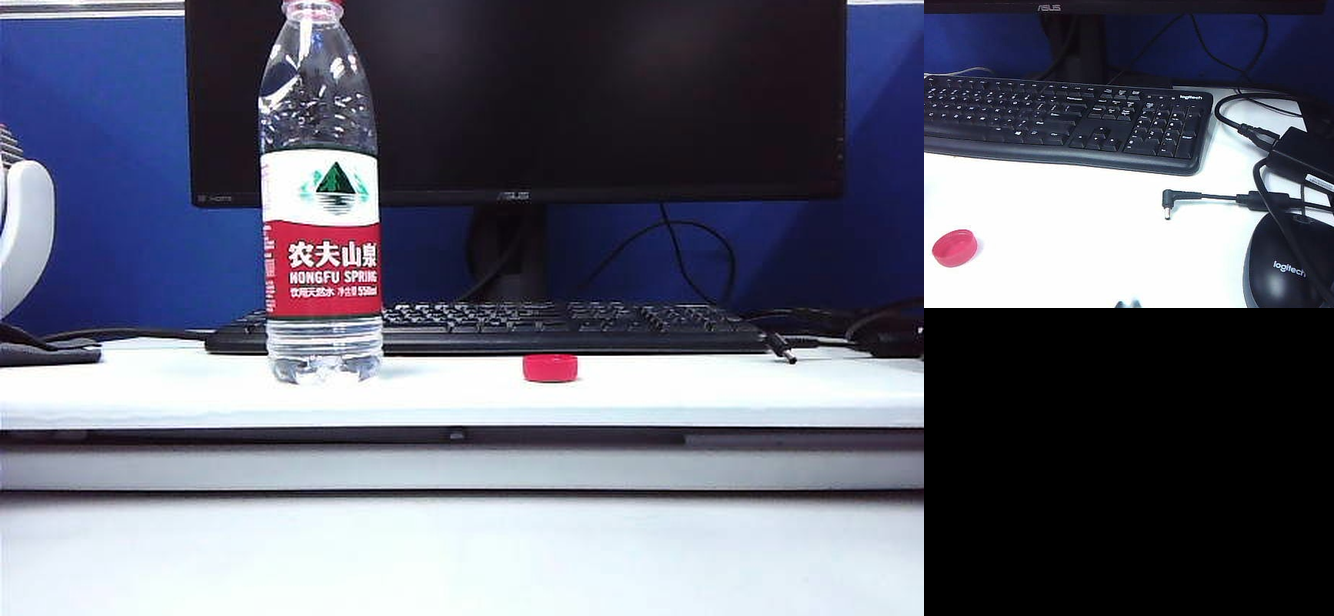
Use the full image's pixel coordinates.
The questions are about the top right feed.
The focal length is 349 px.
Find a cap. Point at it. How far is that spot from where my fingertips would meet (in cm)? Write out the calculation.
Where the fingertips would meet: pixel (1127, 304), depth: about 9.6 cm
Cap: pixel (954, 247), depth: about 29.2 cm
Ahead = object depth - fingertip depth = 29.2 - 9.6 = 19.6 cm
Right of the fingertips: about -16.2 cm
Down from the fingertips: about 2.9 cm
Straight-line distance = sqrt(ahead^2 + right^2 + down^2) = sqrt(19.6^2 + (-16.2)^2 + 2.9^2) = 25.6 cm
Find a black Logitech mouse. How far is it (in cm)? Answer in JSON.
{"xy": [1292, 272], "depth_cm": 22.7}
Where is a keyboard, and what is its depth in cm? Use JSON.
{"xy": [1056, 119], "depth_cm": 43.6}
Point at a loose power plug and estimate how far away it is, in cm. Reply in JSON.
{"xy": [1179, 197], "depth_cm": 33.4}
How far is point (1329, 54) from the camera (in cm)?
55.5
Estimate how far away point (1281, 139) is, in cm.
38.0
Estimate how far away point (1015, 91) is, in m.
0.49
